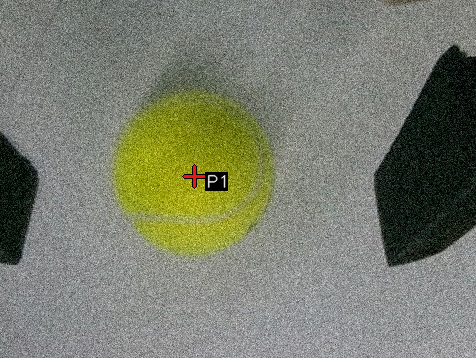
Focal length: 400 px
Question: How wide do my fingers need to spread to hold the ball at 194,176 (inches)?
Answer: Maybe 2.5 inches.

